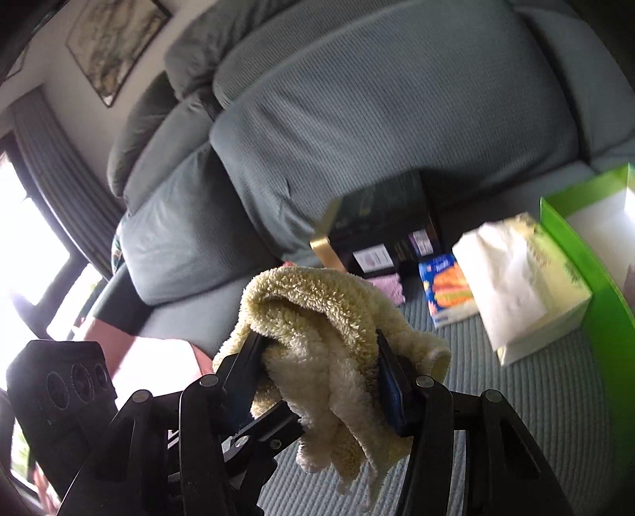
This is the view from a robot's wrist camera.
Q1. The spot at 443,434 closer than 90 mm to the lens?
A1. Yep

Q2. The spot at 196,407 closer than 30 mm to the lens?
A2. Nope

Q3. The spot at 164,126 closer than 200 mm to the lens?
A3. Nope

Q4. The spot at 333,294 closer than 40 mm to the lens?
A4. Nope

